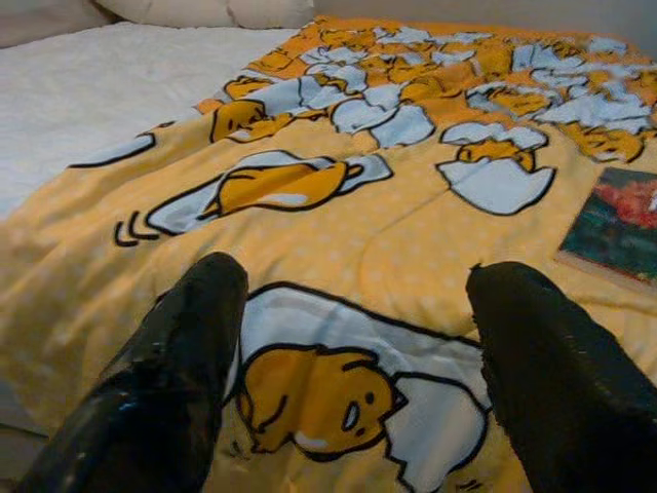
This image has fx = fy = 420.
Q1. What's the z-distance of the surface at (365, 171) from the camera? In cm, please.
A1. 47.8cm

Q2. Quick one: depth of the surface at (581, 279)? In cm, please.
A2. 34.3cm

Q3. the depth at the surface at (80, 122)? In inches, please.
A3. 25.9in

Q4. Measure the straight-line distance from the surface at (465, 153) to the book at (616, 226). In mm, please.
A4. 192mm

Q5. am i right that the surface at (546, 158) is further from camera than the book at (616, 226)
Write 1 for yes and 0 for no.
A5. 1

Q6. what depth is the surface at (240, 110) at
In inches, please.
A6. 23.3in

